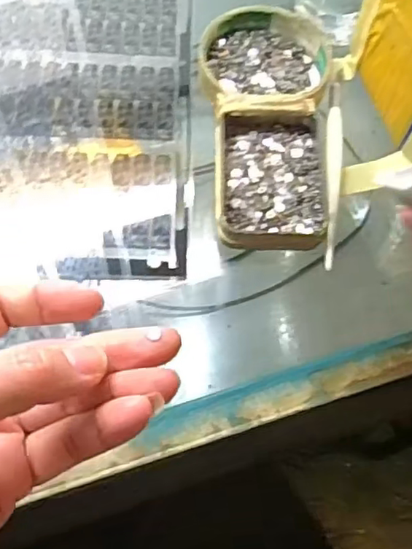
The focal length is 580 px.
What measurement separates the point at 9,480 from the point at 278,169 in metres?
0.23

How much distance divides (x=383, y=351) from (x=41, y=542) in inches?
12.49

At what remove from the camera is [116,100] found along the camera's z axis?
36.0 cm

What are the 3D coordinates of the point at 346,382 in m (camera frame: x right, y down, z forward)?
(0.074, 0.057, 0.297)

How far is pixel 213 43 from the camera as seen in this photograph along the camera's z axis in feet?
1.25

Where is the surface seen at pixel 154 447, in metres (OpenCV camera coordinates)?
(-0.025, 0.085, 0.278)

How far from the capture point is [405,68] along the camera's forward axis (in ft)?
1.10

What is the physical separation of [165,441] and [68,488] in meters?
0.05

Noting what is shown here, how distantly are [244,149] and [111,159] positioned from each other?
0.262ft

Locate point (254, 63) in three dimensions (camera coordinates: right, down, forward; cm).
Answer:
(3.2, -13.7, 38.1)

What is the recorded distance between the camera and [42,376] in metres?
0.17

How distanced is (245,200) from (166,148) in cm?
5.8

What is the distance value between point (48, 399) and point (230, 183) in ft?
0.65

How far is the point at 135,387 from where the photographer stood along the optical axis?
19.1cm

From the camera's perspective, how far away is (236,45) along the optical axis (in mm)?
384

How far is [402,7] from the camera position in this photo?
325 millimetres

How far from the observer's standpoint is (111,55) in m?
0.38

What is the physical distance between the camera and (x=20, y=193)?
0.33 meters
